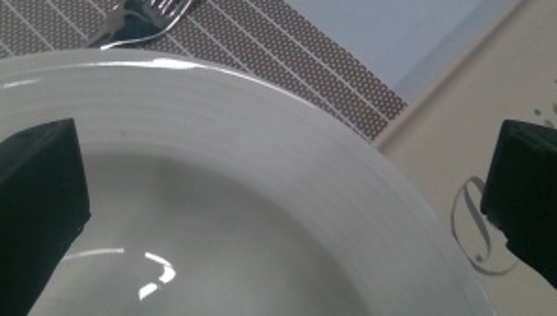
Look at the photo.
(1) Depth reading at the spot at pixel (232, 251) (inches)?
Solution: About 5.0 in.
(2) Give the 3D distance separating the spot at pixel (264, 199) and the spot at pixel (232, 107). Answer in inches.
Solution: About 1.1 in.
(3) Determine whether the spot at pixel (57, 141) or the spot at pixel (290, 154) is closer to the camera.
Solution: The spot at pixel (57, 141).
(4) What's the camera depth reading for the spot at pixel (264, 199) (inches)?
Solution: About 4.7 in.
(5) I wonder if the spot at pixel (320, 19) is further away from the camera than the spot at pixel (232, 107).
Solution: Yes.
